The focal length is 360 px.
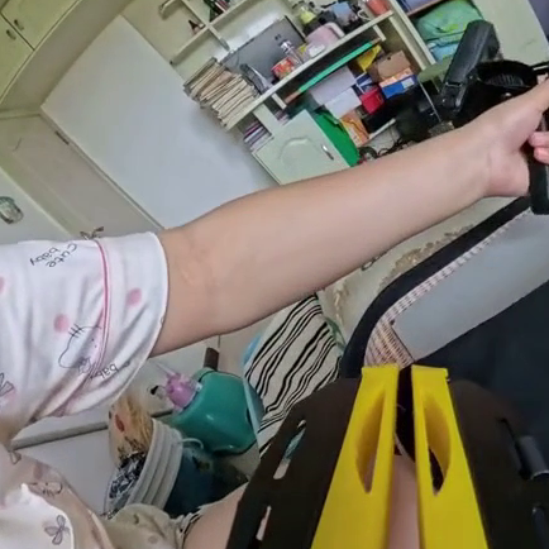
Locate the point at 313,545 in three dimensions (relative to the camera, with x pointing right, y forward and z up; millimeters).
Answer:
(4, 55, -51)

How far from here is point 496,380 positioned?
0.220 m

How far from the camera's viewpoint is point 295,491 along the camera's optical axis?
0.069 m

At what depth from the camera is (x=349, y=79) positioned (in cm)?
240.2

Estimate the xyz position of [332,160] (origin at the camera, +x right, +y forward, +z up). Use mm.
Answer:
(347, 2424, 780)

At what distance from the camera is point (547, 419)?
0.167m

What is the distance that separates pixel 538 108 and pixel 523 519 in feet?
1.060

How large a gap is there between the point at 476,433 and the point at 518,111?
0.954ft

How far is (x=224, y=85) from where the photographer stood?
2.241 m

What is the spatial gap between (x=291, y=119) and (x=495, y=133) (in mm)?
2286

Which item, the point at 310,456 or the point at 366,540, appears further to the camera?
the point at 310,456

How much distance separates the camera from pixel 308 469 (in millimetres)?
74

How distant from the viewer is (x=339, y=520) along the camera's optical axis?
59 mm

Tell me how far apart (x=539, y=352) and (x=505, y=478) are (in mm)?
202

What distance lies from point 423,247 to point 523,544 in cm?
46.3

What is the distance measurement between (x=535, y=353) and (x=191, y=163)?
289.9 centimetres

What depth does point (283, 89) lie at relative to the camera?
7.516 feet

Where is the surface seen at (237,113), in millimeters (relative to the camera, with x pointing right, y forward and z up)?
(-287, 2303, 1027)

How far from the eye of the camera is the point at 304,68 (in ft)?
7.082
